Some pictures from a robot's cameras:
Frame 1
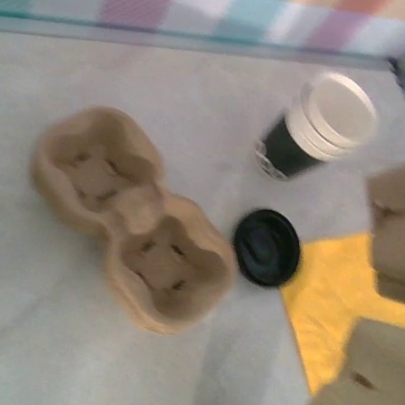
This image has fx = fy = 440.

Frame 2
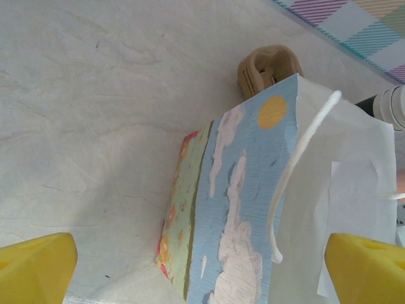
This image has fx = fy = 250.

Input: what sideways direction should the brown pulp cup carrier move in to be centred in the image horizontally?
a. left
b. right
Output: a
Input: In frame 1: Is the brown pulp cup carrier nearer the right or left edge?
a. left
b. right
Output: a
